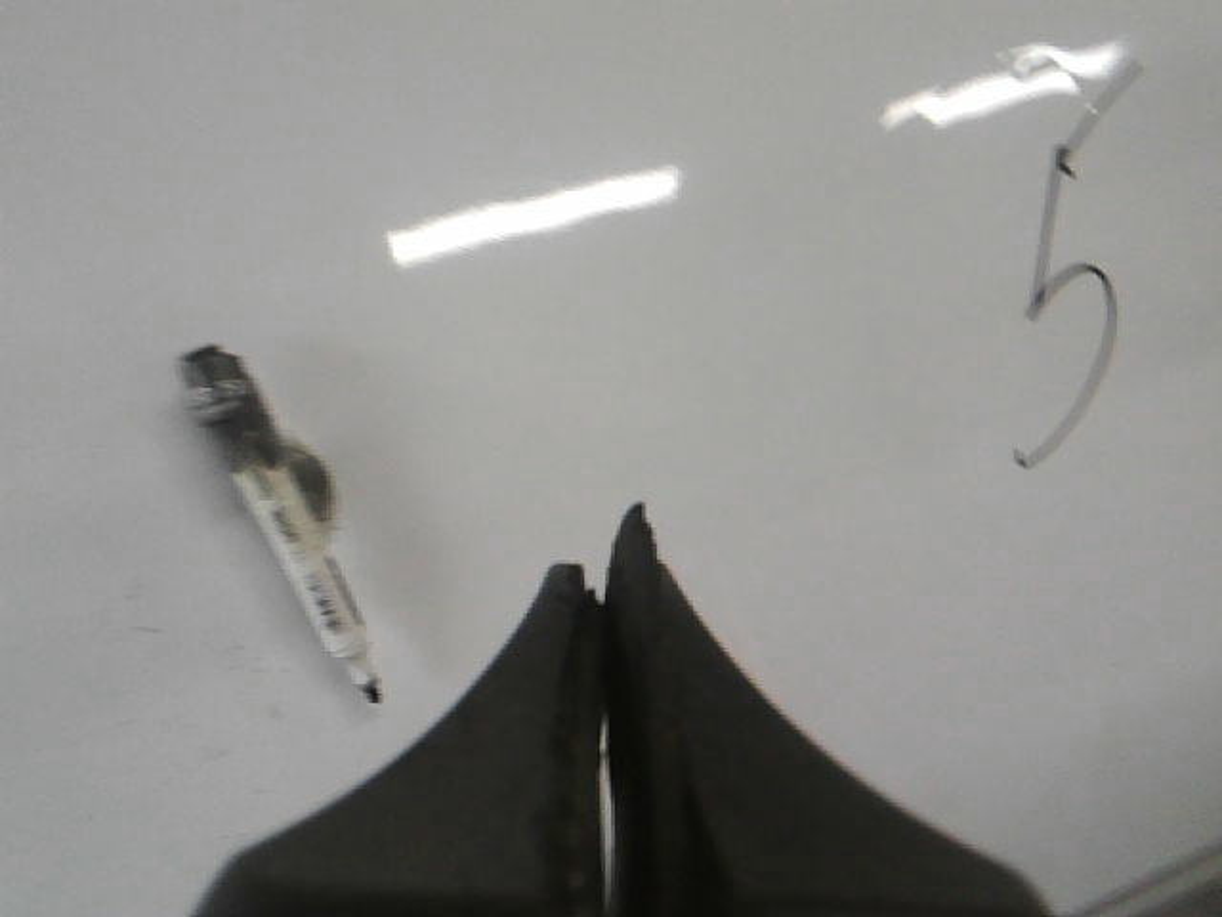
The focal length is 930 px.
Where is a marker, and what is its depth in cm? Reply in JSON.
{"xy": [281, 478], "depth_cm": 31.9}
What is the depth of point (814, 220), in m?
0.396
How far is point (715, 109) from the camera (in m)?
0.368
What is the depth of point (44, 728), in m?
0.311
